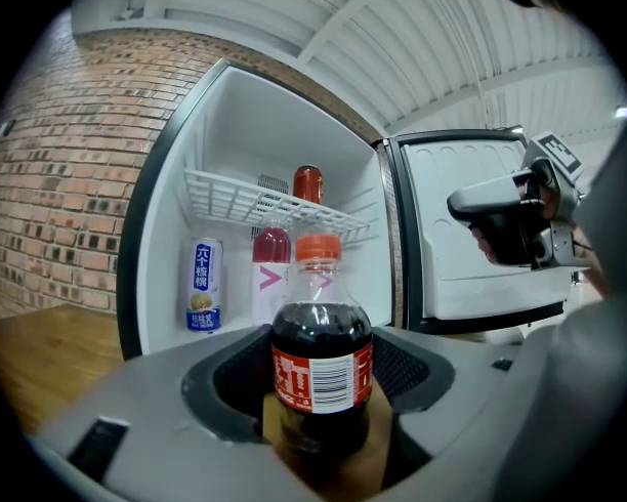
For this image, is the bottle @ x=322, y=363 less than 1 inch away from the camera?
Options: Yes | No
No
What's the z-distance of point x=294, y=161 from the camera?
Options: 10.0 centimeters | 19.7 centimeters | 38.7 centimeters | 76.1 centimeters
38.7 centimeters
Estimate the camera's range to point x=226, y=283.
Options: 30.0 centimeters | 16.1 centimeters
30.0 centimeters
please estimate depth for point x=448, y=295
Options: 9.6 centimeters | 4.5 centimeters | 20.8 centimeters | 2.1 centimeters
20.8 centimeters
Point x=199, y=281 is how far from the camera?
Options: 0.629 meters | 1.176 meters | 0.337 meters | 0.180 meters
0.180 meters
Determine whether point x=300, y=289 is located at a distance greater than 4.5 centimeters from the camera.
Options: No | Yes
Yes
